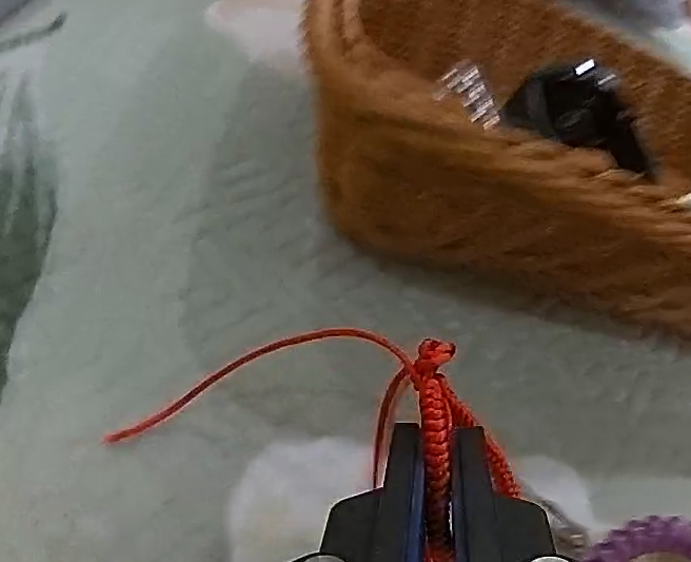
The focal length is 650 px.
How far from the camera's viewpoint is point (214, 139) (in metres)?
0.224

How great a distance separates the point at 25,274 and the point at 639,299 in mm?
194

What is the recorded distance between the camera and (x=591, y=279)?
203mm

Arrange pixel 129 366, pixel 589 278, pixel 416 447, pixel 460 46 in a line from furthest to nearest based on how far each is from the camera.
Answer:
pixel 460 46
pixel 589 278
pixel 129 366
pixel 416 447

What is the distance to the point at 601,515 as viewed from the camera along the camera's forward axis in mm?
162

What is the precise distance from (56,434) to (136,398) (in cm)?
2.2

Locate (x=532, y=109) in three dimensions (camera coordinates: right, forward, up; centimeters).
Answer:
(6.7, 22.5, 6.3)

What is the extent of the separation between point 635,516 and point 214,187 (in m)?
0.163

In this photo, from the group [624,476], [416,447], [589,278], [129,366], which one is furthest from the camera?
[589,278]

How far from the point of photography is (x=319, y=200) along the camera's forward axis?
0.219 metres

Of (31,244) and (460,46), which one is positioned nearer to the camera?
(31,244)

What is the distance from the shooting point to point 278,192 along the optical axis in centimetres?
21.5

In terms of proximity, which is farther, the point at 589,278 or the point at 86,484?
the point at 589,278

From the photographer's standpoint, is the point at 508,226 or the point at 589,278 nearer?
the point at 508,226

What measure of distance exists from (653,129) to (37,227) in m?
0.313

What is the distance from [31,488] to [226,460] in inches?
1.76

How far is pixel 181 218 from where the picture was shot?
0.624ft

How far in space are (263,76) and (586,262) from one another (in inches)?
6.16

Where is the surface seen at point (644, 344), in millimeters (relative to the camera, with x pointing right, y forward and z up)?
(110, 223, -24)

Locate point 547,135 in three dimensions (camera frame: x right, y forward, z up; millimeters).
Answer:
(73, 226, 54)

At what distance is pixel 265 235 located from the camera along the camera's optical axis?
0.198 meters

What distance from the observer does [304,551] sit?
5.13 inches

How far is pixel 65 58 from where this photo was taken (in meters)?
0.228
